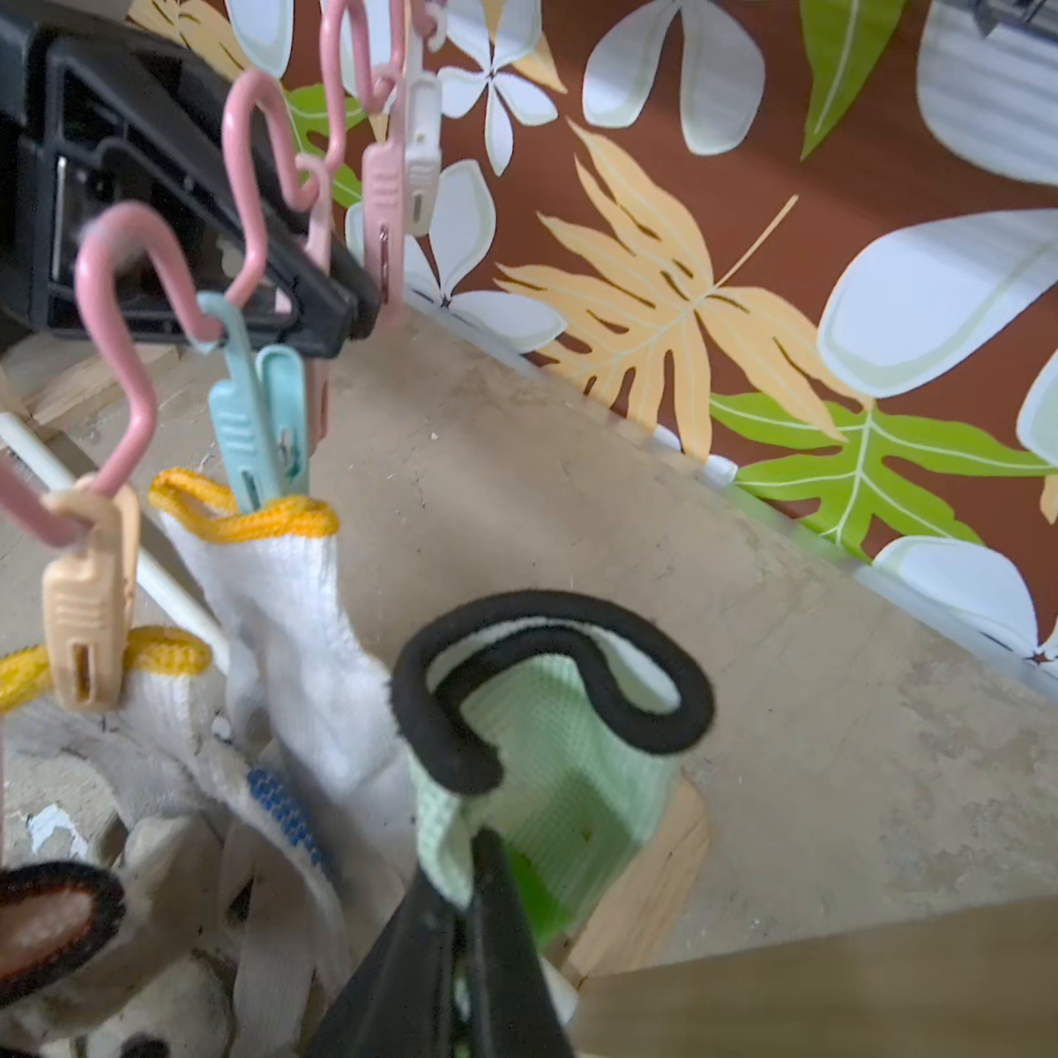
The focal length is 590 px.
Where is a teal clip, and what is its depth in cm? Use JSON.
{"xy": [257, 406], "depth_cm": 16.7}
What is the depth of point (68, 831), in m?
0.26
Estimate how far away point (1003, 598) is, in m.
0.39
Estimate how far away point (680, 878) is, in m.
0.28
